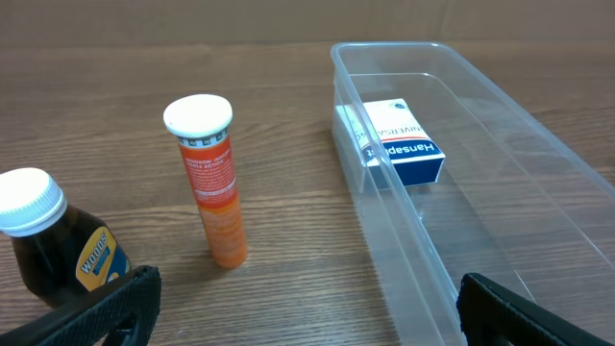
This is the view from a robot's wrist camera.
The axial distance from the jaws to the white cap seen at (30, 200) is 5.3 centimeters.
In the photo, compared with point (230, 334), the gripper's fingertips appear higher.
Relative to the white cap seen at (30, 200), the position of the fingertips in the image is lower.
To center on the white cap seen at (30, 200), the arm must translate left.
